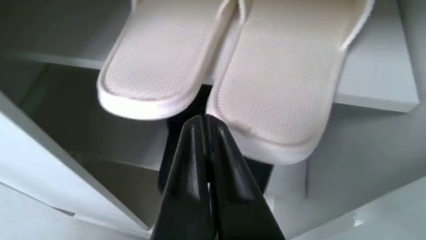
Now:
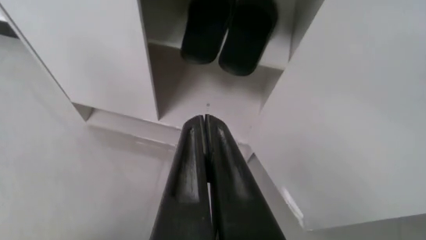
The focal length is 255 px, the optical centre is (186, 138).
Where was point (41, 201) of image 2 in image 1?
out of view
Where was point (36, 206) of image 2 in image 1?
out of view
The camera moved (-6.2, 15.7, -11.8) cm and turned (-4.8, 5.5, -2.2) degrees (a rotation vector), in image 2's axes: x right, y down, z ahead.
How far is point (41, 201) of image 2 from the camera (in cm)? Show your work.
In image 1: out of view, so can't triangulate
Depth ~ 73.0 cm
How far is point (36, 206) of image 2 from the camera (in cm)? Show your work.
In image 1: out of view, so can't triangulate
Depth ~ 72.9 cm
